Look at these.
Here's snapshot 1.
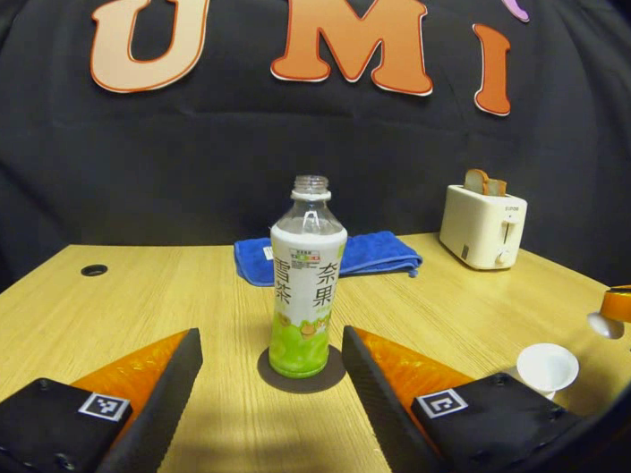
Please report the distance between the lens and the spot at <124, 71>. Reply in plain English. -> It's about 17.9 centimeters away.
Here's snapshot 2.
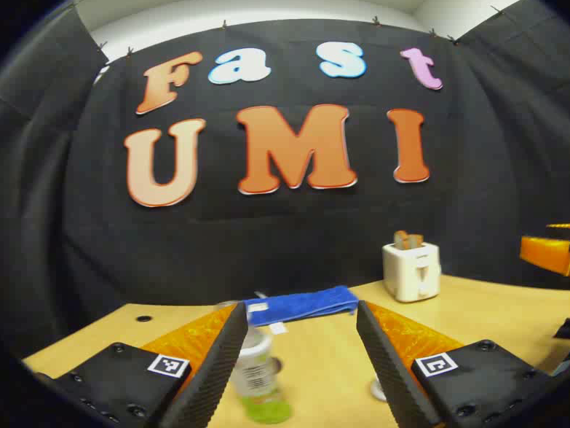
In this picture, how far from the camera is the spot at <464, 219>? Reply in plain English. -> About 59.5 centimeters.
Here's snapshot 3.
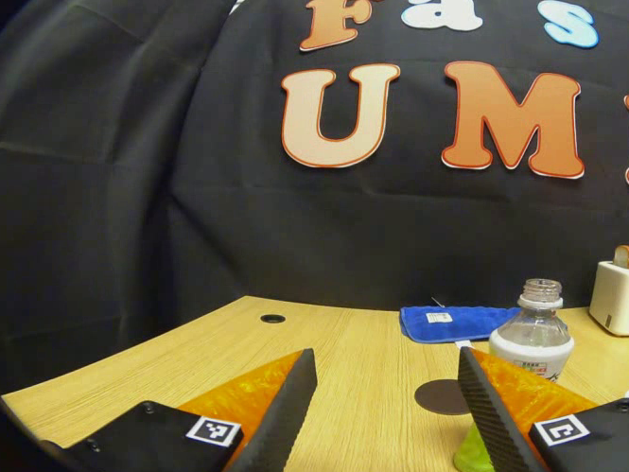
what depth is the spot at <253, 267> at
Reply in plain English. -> The spot at <253, 267> sits about 76.9 centimeters away.
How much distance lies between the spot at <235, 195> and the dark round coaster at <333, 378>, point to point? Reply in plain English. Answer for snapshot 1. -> 20.3 centimeters or so.
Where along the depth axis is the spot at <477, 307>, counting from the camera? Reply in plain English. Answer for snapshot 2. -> It's roughly 36.6 centimeters from the lens.
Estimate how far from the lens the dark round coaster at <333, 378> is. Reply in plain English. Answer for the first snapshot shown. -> Roughly 11.8 centimeters.
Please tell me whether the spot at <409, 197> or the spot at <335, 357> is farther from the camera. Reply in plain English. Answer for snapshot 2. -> The spot at <409, 197> sits farther back.
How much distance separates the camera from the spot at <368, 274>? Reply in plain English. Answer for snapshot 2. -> About 66.0 centimeters.
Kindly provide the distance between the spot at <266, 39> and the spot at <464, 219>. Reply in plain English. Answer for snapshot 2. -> Close to 99.5 centimeters.
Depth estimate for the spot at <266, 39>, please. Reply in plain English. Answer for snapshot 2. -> 62.0 centimeters from the camera.
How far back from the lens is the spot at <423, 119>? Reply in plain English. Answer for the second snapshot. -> 62.8 centimeters.
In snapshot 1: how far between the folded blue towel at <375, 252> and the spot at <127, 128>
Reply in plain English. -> Estimated: 26.5 centimeters.
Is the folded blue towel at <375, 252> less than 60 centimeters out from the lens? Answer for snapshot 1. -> Yep.
